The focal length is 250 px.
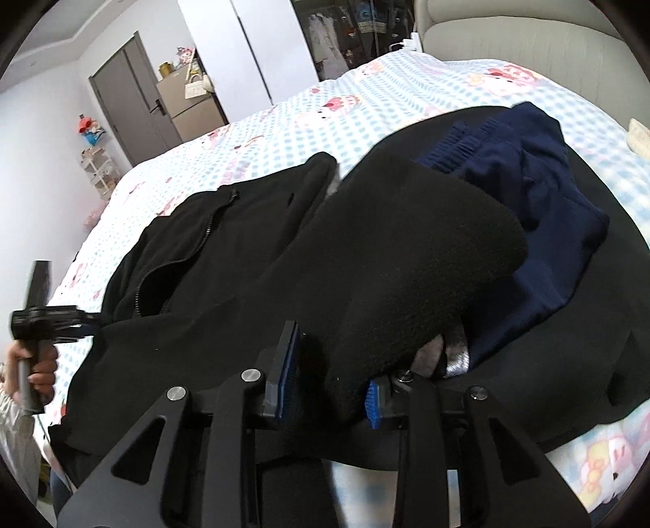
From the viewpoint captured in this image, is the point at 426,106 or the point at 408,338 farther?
the point at 426,106

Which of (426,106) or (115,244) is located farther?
(115,244)

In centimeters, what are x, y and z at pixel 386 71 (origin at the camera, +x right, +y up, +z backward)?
(22.2, 68.4, -64.1)

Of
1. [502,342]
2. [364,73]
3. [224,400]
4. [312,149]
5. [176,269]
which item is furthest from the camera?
[364,73]

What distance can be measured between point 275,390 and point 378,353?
37 mm

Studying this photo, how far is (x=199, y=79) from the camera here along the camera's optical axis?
140.0 centimetres

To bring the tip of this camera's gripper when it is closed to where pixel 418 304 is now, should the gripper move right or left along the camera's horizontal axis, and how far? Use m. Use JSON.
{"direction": "right", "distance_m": 0.031}

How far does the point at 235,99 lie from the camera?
1540mm

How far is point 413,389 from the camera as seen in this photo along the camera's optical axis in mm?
70

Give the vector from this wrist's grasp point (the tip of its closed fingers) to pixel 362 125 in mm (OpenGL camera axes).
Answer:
(87, 350, -347)

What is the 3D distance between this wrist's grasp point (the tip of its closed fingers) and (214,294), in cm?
21.5

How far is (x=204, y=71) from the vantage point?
1.35 m

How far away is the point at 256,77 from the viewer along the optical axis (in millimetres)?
1419

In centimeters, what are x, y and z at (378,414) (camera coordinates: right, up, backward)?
(1.7, -4.3, -6.5)

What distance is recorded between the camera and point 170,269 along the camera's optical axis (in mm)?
337

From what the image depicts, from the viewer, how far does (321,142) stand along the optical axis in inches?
19.78

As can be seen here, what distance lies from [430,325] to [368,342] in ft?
0.07

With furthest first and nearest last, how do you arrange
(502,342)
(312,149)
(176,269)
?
1. (312,149)
2. (176,269)
3. (502,342)

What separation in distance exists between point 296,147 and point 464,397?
58.2cm

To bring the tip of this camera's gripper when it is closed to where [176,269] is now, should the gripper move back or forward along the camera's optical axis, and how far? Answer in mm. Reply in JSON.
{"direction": "forward", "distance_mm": 214}

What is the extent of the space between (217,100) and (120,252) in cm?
172.9

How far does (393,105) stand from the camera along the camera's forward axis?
478 mm

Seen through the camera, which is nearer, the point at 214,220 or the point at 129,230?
the point at 214,220

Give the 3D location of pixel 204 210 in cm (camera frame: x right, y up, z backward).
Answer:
(-22.8, 11.6, -44.1)

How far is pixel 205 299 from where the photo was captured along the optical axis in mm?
294

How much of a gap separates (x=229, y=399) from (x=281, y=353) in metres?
0.03

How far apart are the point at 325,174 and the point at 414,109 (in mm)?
266
